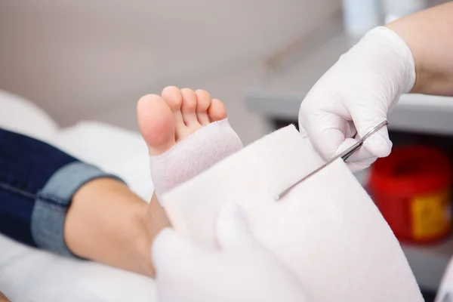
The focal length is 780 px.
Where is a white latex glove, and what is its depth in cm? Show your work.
Pixel: (358, 97)
Edges: (323, 156), (397, 35)
Span in pixels = sqrt((397 - 323)^2 + (156 - 35)^2) = 142 px
Actual span: about 15.0 cm
Depth = focal length * actual span / span in pixels = 780 * 15.0 / 142 = 82.4 cm
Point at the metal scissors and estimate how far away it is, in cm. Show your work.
Pixel: (334, 158)
Edges: (275, 199), (387, 122)
Span in pixels = sqrt((387 - 275)^2 + (199 - 122)^2) = 136 px
Actual span: about 13.0 cm
Depth = focal length * actual span / span in pixels = 780 * 13.0 / 136 = 74.6 cm
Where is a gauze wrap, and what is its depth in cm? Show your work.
Pixel: (193, 155)
Edges: (152, 181), (233, 130)
Span in pixels = sqrt((233 - 152)^2 + (181 - 130)^2) = 96 px
Actual span: about 9.2 cm
Depth = focal length * actual span / span in pixels = 780 * 9.2 / 96 = 74.7 cm
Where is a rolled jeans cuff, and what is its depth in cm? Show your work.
Pixel: (60, 204)
Edges: (38, 247), (81, 162)
Span in pixels = sqrt((81 - 38)^2 + (247 - 162)^2) = 95 px
Actual span: about 11.6 cm
Depth = focal length * actual span / span in pixels = 780 * 11.6 / 95 = 95.2 cm
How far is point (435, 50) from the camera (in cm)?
89.2
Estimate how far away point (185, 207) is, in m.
0.64
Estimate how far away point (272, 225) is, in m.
0.67
